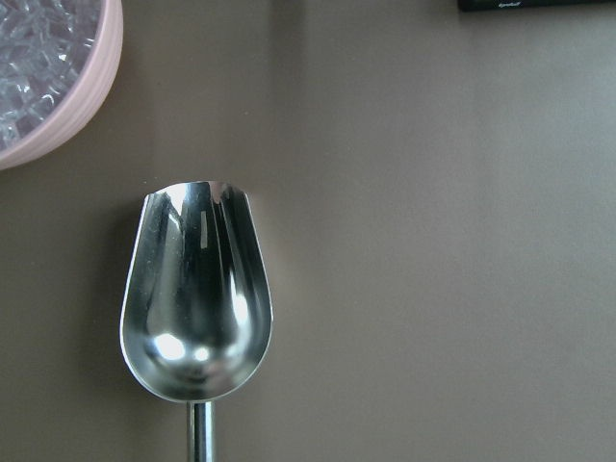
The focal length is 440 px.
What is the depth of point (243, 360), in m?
0.289
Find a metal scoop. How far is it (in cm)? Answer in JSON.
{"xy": [195, 324], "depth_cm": 29.4}
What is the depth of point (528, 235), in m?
0.326
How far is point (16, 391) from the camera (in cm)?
31.5
